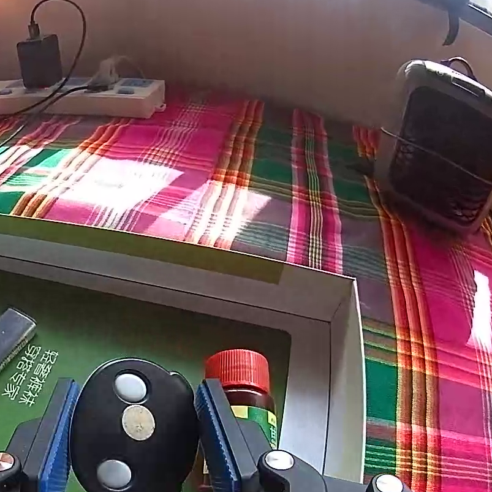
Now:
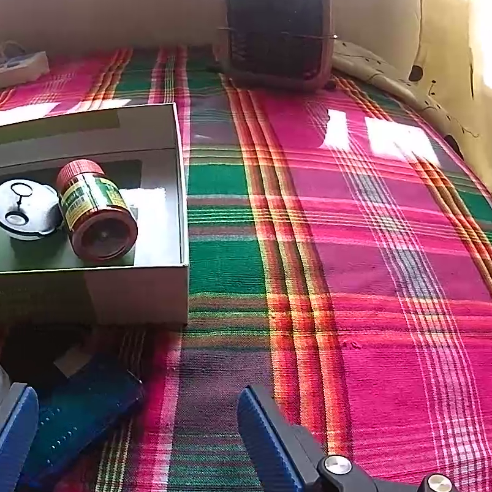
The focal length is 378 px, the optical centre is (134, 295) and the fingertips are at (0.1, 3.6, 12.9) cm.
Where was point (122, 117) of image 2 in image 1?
[285, 274]
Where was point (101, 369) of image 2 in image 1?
out of view
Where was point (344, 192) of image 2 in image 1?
[478, 424]
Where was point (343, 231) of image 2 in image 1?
[466, 488]
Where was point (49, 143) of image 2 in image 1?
[180, 272]
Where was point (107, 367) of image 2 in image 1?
out of view
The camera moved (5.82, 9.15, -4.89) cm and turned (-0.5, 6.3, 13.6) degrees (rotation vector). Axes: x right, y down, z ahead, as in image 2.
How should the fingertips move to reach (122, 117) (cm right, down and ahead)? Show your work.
Match in image 1: (285, 274)
Lens distortion: too large to triangulate
Estimated depth ≈ 23.1 cm
Right of the camera ≈ -0.8 cm
Down from the camera ≈ -11.8 cm
Offset = (right, down, depth) − fingertips = (-0.8, -11.8, 23.1) − (0.1, 3.6, 12.9) = (-0.9, -15.4, 10.2) cm
If I closed now, would that point be between the fingertips? no
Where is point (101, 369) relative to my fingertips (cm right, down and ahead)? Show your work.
Match in image 1: out of view, so can't triangulate
Estimated depth ≈ 13.5 cm
Right of the camera = (x − centre x) × depth / focal length = (101 − 134) × 13.5 / 378 = -1.2 cm
Down from the camera = (y − centre y) × depth / focal length = (369 − 295) × 13.5 / 378 = 2.6 cm
Offset = (right, down, depth) − fingertips = (-1.2, 2.6, 13.5) − (0.1, 3.6, 12.9) = (-1.3, -1.0, 0.6) cm
If I closed now, would that point be between the fingertips? maybe
